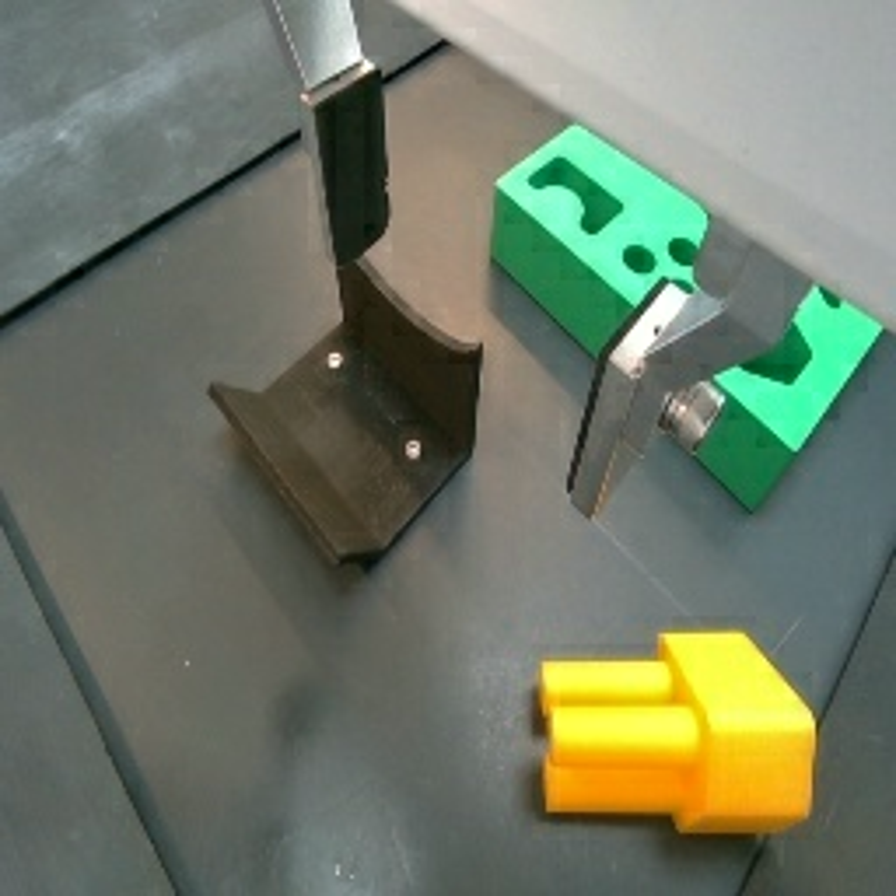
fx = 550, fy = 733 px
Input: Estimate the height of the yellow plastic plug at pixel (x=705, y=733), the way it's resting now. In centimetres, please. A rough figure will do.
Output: About 7 centimeters.
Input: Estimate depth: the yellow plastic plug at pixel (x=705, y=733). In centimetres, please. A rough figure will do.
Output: About 22 centimeters.
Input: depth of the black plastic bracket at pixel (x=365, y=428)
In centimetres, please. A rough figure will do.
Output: About 34 centimeters.
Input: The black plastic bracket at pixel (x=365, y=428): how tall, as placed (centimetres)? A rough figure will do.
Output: About 6 centimeters.
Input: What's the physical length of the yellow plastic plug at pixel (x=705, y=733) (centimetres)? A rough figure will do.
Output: About 10 centimeters.
